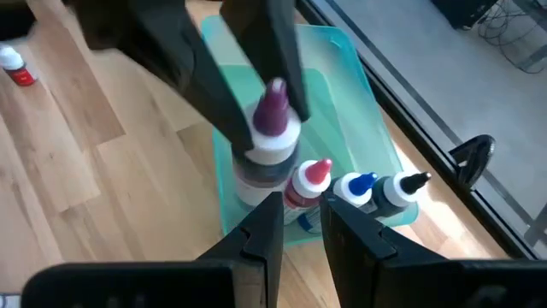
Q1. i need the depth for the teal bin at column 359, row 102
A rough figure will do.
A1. about 16 in

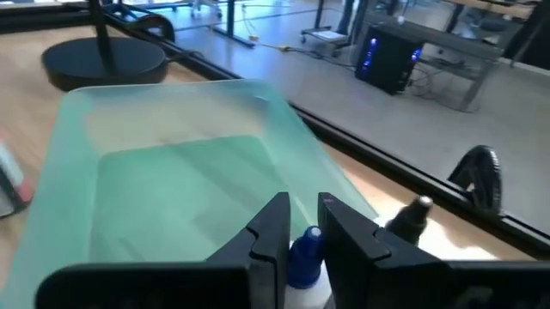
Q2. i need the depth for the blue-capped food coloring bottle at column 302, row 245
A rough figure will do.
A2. about 4 in

